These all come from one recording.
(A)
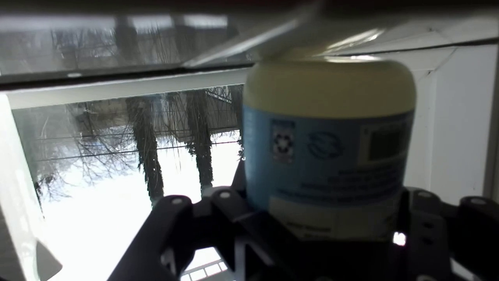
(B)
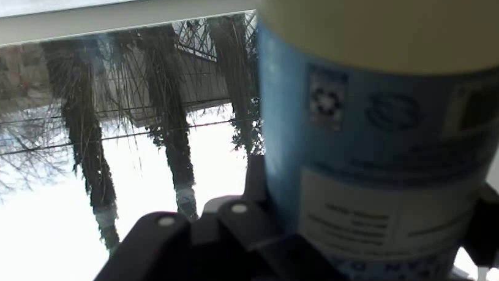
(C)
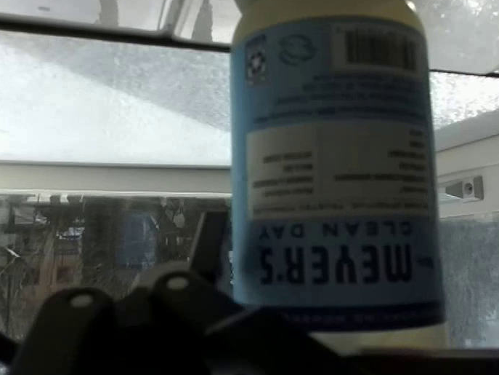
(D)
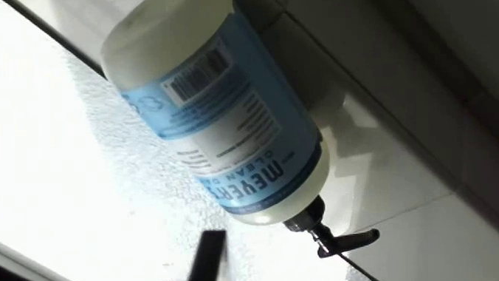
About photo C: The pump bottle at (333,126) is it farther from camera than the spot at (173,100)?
No

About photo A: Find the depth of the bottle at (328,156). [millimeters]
90 millimetres

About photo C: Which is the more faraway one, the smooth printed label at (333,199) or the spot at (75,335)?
The smooth printed label at (333,199)

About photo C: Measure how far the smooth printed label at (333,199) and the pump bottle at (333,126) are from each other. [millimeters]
20 millimetres

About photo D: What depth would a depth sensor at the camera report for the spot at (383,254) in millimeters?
379 millimetres

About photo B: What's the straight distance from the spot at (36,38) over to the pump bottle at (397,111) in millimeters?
396 millimetres

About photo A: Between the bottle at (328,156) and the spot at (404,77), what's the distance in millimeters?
34 millimetres

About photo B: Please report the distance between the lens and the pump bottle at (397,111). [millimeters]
91 millimetres

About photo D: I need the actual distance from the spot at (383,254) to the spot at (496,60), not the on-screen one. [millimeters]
151 millimetres

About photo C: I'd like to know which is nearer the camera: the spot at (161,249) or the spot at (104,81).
The spot at (104,81)

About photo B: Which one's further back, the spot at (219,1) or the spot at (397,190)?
The spot at (219,1)

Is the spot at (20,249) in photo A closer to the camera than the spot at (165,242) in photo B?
No

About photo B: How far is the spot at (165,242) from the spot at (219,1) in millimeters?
387 millimetres

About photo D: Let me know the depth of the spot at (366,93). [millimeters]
294 millimetres

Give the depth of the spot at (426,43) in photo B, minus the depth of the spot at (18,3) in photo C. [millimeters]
-91 millimetres

